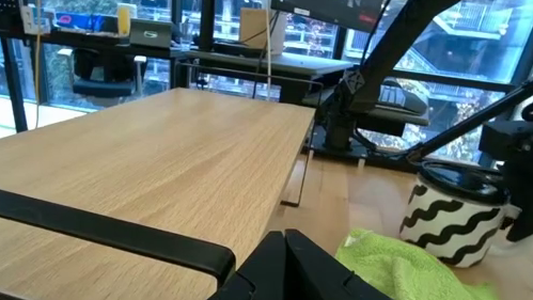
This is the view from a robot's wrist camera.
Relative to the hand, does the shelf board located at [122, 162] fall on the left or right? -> left
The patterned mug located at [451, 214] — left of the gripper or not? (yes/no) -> no
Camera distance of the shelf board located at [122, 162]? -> ~21.8 centimeters
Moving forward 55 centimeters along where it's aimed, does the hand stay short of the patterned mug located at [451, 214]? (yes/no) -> no
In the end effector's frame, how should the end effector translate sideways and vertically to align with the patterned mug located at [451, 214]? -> 21.8 centimeters to the right and 10.9 centimeters down
